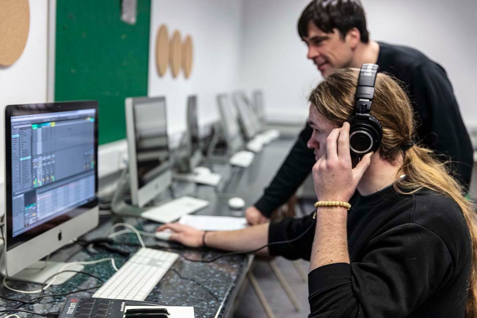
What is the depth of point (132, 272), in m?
1.230
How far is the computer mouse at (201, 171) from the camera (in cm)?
276.3
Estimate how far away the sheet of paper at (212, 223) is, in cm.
177.1
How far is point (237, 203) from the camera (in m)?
2.023
